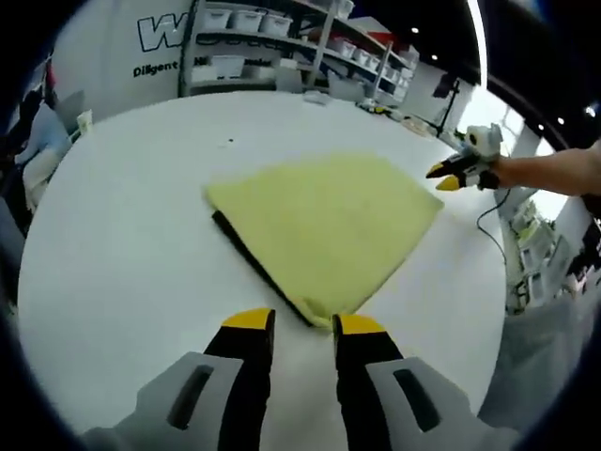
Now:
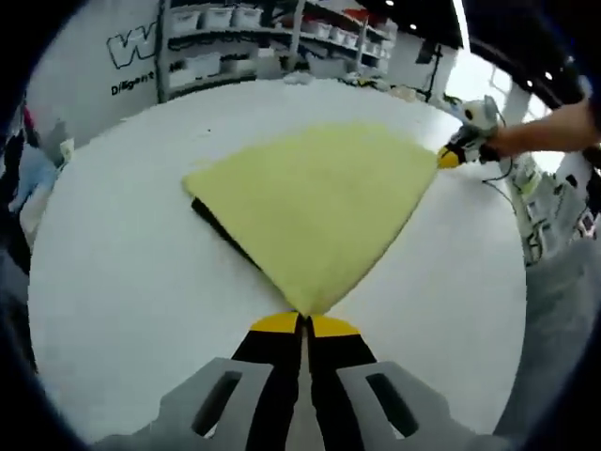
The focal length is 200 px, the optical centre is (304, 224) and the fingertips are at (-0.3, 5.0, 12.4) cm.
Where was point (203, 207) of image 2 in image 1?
[224, 220]
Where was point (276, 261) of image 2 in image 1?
[291, 280]
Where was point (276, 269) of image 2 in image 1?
[291, 287]
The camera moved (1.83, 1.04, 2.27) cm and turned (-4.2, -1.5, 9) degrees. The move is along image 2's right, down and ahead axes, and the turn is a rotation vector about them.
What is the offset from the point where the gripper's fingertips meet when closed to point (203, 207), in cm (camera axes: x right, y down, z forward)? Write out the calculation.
In image 1: (224, 220)
Lens distortion: too large to triangulate
Estimated depth ≈ 17.8 cm
Right of the camera ≈ -10.0 cm
Down from the camera ≈ -1.7 cm
Offset = (right, down, depth) − fingertips = (-10.0, -1.7, 17.8) − (-0.3, 5.0, 12.4) = (-9.7, -6.7, 5.4) cm
If I closed now, would that point be between the fingertips? no
